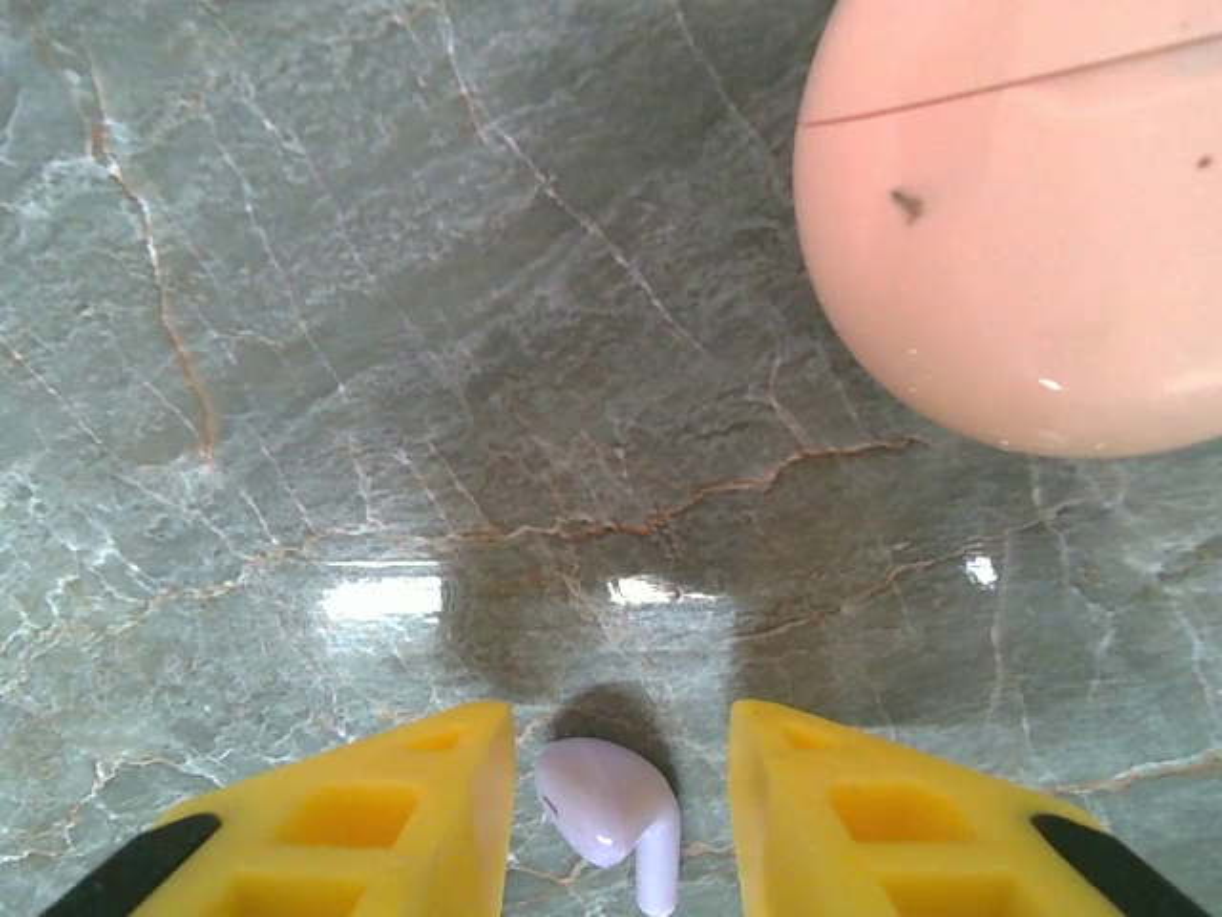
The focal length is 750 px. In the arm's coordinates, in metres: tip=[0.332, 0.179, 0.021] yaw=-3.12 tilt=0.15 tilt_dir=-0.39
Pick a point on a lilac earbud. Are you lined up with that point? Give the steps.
Lilac earbud: at (608, 809)
Where the gripper would land: (627, 703)
Error right in the image ≈ -0.002 m
Error up in the image ≈ -0.011 m
Image right, in the arm's axes = (cos(yaw), sin(yaw)) = (cos(-3.12), sin(-3.12)) = (-1.000, -0.022)
Image up, in the arm's axes = (-sin(yaw), cos(yaw)) = (0.022, -1.000)
Move = error right · image right + error up · image up = -0.002 · (-1.000, -0.022) + (-0.011) · (0.022, -1.000) = (0.002, 0.011) m
Target = tip + move = (0.332, 0.179) + (0.002, 0.011) = (0.334, 0.190) m
Length of the move = √(0.002² + 0.011²) = 0.011 m
Lined up (within 0.02 m)? 0.011 < 0.02, so yes
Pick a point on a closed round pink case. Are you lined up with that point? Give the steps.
Closed round pink case: at (1032, 213)
Where the gripper would land: (627, 703)
Error right in the image ≈ 0.030 m
Error up in the image ≈ 0.063 m
Image right, in the arm's axes = (cos(yaw), sin(yaw)) = (cos(-3.12), sin(-3.12)) = (-1.000, -0.022)
Image up, in the arm's axes = (-sin(yaw), cos(yaw)) = (0.022, -1.000)
Move = error right · image right + error up · image up = 0.030 · (-1.000, -0.022) + 0.063 · (0.022, -1.000) = (-0.029, -0.064) m
Target = tip + move = (0.332, 0.179) + (-0.029, -0.064) = (0.303, 0.115) m
Length of the move = √((-0.029)² + (-0.064)²) = 0.070 m
Lined up (within 0.02 m)? 0.070 ≥ 0.02, so no
